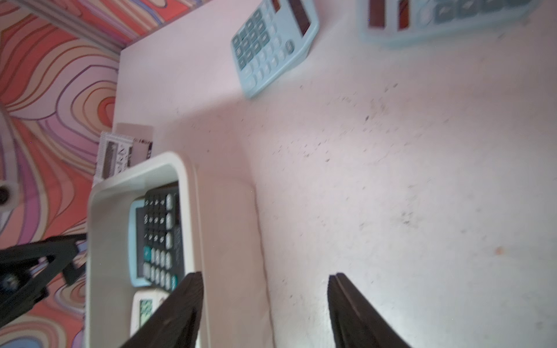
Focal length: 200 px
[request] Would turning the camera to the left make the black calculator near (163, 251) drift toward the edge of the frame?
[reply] no
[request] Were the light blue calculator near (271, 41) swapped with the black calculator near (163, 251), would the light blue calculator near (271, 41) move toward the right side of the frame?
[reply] no
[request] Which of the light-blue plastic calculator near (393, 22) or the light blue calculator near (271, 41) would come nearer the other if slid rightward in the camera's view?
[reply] the light blue calculator
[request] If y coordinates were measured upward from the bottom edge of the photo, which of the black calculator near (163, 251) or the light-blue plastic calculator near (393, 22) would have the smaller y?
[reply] the black calculator
